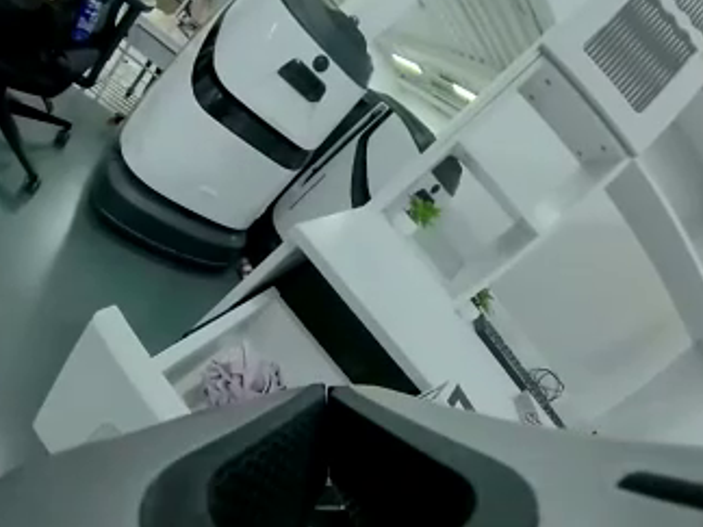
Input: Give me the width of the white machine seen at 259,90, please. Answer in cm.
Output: 56
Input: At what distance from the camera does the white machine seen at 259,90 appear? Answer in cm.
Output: 94
